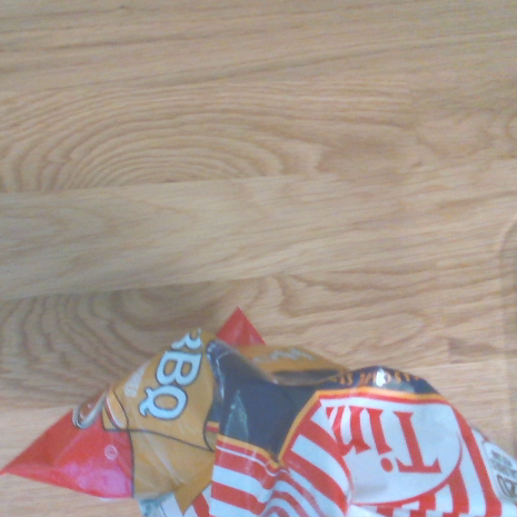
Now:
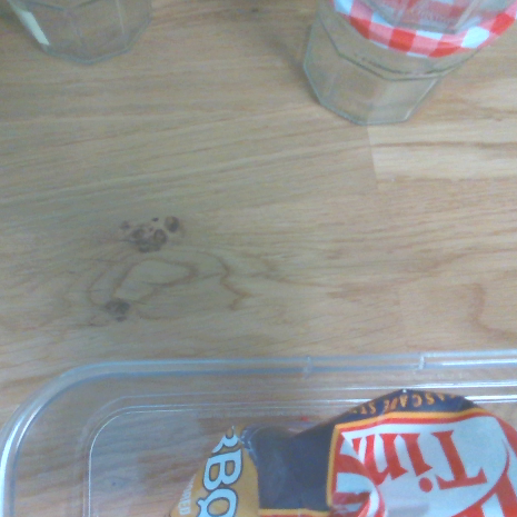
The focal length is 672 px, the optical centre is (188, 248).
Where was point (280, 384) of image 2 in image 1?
out of view
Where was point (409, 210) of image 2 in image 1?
out of view
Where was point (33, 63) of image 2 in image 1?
out of view
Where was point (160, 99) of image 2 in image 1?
out of view
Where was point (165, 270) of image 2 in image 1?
out of view
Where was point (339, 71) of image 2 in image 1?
out of view
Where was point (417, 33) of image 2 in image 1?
out of view
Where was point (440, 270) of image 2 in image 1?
out of view
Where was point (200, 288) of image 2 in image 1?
out of view
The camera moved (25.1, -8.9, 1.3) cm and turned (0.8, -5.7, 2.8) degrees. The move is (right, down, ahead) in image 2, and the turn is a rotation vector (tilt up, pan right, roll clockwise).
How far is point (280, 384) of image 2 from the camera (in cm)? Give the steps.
In image 1: out of view, so can't triangulate
Depth ≈ 32.3 cm
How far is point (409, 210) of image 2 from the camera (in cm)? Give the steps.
In image 1: out of view, so can't triangulate
Depth ≈ 34.0 cm
